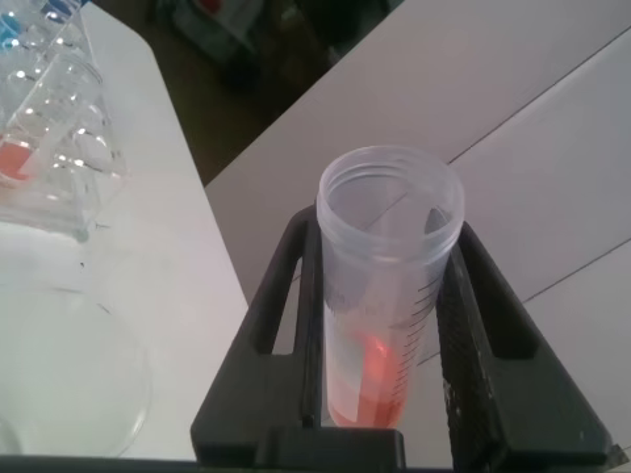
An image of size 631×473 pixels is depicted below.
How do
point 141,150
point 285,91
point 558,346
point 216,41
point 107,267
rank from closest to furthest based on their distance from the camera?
point 107,267 < point 141,150 < point 558,346 < point 216,41 < point 285,91

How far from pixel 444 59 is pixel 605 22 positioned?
1.214 feet

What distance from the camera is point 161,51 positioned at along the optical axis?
9.076 ft

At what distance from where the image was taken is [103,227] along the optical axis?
0.361 metres

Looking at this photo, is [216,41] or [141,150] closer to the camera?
[141,150]

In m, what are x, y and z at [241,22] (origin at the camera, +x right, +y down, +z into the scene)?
(-0.577, -1.674, 3.388)

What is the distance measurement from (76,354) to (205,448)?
25.9 cm

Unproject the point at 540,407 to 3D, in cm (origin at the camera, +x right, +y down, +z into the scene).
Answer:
(3.6, 2.8, 6.6)

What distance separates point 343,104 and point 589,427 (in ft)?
3.893

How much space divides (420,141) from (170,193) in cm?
81.3

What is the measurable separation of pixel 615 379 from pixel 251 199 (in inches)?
39.65

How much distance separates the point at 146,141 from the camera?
489mm

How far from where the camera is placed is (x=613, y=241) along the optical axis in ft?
2.905

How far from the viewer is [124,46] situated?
23.24 inches

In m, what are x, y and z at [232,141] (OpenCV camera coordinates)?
(-0.530, -0.610, 2.781)

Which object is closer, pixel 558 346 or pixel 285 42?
pixel 558 346

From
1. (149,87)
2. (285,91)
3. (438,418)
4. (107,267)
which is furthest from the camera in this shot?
(285,91)

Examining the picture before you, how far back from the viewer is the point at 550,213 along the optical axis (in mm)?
958

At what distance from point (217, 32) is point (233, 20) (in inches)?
6.07

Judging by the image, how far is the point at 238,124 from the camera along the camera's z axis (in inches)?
119.40

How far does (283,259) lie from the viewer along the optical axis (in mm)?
106

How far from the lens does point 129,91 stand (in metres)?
0.529
